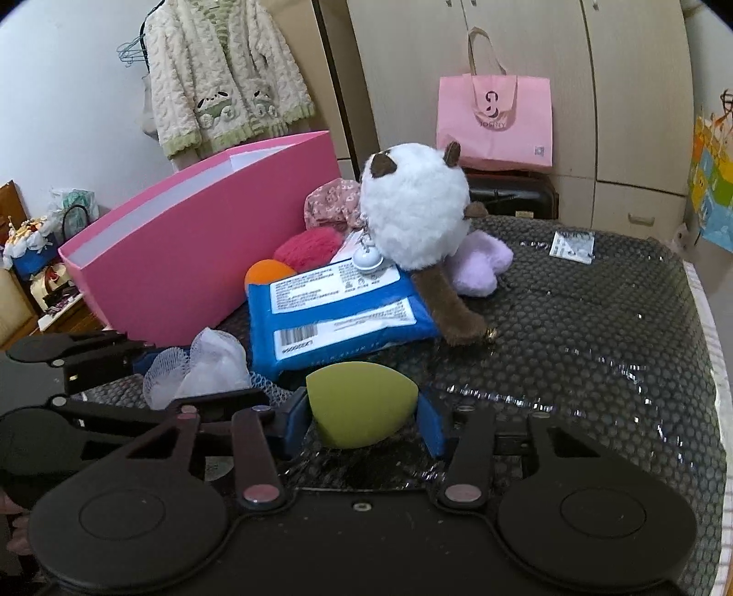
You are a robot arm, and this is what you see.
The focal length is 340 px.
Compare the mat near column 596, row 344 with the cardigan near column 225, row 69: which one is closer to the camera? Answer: mat
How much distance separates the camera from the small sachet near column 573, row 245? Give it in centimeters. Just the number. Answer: 26.0
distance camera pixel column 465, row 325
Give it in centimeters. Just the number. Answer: 19.1
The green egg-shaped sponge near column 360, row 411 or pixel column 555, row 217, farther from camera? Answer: pixel column 555, row 217
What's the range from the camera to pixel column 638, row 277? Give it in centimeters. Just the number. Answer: 21.3
